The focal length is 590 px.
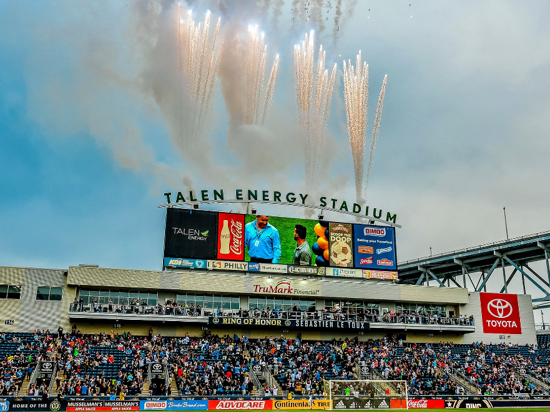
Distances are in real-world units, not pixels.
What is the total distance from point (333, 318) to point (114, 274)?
77.4ft

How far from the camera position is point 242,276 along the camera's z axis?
63570mm

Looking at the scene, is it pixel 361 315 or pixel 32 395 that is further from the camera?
pixel 361 315

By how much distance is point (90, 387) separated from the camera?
46.5 meters

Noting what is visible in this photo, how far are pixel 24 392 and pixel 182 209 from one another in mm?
24554

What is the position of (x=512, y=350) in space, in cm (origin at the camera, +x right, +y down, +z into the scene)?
(2782, 1695, 6844)

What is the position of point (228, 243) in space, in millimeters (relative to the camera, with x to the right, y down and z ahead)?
(-4985, 4060, 63948)

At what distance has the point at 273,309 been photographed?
63899 millimetres

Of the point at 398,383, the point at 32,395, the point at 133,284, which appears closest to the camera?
the point at 32,395

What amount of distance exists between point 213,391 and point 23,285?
23335 mm

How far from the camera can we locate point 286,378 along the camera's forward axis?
52589 millimetres

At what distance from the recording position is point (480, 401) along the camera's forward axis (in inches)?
2085

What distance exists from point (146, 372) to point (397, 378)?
23.5m

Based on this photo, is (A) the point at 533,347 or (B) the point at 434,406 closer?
(B) the point at 434,406

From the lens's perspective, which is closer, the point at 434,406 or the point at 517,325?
the point at 434,406

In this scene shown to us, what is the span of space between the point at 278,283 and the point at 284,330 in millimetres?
5081

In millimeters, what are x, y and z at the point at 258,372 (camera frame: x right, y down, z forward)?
(-1506, 14964, 53024)

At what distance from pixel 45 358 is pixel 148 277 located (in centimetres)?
1357

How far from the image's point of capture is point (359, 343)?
65.7m

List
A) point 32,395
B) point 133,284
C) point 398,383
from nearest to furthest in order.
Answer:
point 32,395
point 398,383
point 133,284

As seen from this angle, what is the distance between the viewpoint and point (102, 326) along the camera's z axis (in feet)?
195

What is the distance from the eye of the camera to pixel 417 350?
6385 centimetres

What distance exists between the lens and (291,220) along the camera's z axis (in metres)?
66.8
